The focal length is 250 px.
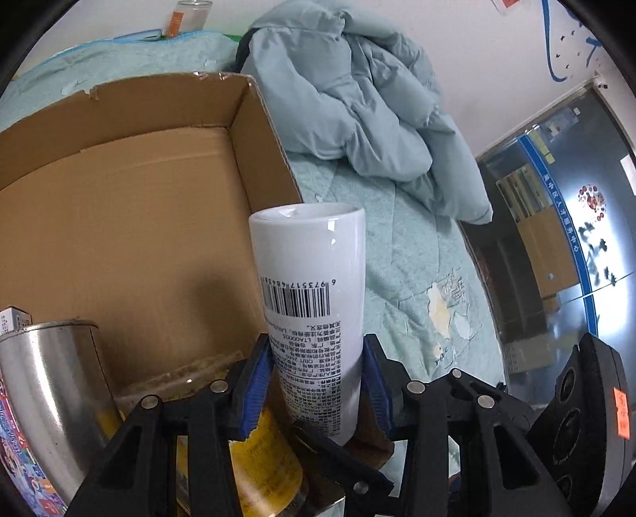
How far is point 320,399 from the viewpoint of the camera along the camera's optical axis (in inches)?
3.85

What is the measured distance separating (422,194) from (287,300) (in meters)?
0.335

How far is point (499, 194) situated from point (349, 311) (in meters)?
2.390

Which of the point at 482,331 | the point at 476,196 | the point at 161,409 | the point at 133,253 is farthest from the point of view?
the point at 482,331

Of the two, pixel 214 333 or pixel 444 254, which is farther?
pixel 444 254

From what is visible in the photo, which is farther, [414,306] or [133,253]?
[414,306]

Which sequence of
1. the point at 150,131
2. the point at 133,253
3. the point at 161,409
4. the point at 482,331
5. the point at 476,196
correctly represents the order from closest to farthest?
the point at 161,409 < the point at 133,253 < the point at 150,131 < the point at 476,196 < the point at 482,331

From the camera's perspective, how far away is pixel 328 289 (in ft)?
0.273

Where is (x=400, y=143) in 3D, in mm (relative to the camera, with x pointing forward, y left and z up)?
(241, -95, 152)

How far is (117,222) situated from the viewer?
0.126 meters

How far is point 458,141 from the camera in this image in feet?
0.852

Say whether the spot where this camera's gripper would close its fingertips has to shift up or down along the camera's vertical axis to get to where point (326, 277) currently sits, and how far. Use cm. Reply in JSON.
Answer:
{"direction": "up", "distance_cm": 3.4}

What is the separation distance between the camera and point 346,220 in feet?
0.258

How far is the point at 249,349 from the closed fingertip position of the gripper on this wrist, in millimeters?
52

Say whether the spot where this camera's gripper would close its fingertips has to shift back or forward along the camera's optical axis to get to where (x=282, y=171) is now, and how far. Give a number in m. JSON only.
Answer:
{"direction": "forward", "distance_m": 0.023}

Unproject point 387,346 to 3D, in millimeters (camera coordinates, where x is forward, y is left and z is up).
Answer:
(216, -65, -65)

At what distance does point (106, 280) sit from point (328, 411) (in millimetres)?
155

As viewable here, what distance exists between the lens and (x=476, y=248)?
2006 millimetres

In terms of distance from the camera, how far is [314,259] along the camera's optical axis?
0.256 ft

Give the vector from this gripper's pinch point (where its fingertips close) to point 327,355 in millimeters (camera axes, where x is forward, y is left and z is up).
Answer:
(-38, -4, 4)

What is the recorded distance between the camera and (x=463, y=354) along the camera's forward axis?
28.6cm

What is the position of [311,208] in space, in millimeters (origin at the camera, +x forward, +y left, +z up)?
(104, 3, 30)

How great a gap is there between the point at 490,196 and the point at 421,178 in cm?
212.5

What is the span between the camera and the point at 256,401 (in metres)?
0.082

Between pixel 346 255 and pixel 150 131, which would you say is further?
pixel 150 131

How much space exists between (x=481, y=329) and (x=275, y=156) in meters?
0.400

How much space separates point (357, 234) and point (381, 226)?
0.658ft
